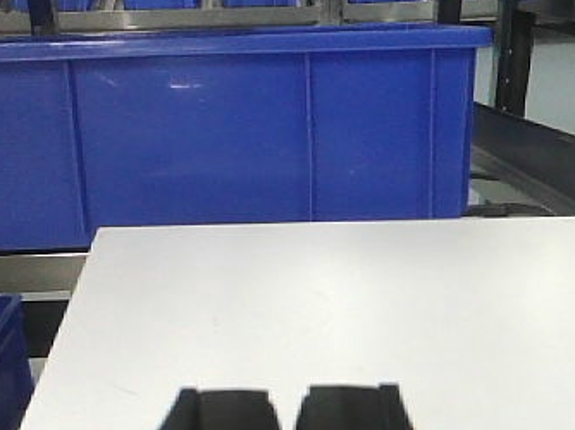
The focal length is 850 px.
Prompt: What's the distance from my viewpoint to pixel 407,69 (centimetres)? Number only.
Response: 68.0

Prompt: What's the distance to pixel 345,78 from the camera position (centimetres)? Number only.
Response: 68.0

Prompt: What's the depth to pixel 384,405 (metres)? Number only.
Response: 0.105

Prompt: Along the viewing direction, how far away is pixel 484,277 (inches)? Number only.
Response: 22.1

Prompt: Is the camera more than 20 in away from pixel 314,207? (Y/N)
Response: Y

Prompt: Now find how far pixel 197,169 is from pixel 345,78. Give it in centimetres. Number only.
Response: 14.1

